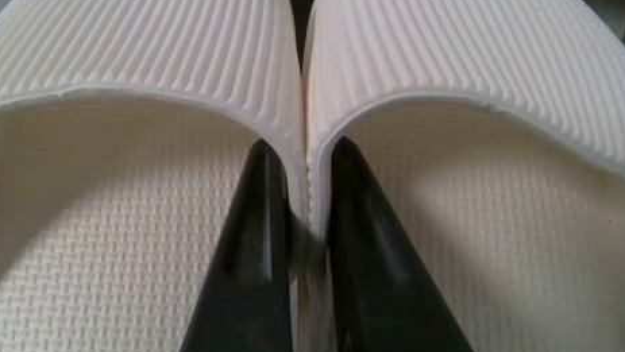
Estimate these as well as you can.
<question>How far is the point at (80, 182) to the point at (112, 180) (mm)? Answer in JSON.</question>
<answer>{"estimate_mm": 15}</answer>
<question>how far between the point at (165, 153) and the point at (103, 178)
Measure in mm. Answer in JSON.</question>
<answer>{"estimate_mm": 34}</answer>
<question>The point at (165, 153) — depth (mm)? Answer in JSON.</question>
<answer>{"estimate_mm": 216}</answer>
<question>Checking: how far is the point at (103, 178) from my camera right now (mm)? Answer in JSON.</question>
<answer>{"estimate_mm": 212}</answer>
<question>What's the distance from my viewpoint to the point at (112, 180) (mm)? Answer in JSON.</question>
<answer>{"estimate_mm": 213}</answer>
